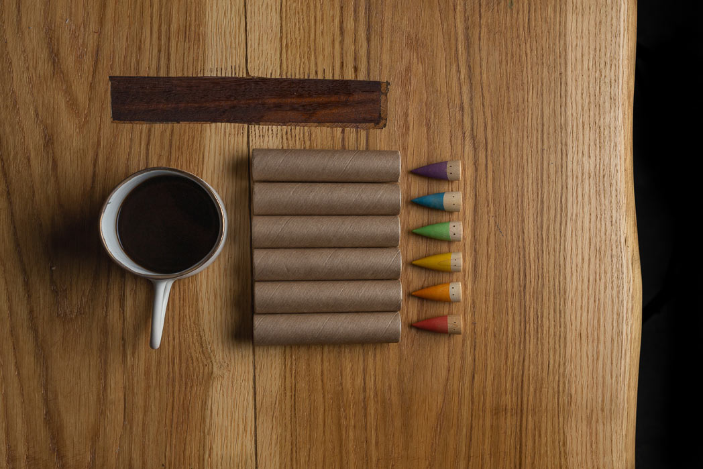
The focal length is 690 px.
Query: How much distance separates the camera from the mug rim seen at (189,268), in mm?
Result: 437 millimetres
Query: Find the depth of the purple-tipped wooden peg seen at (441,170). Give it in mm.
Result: 492 millimetres
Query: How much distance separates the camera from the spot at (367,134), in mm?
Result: 494 millimetres
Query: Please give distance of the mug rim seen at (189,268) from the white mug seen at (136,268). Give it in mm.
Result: 35 millimetres
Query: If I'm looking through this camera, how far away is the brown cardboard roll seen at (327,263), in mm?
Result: 473 millimetres
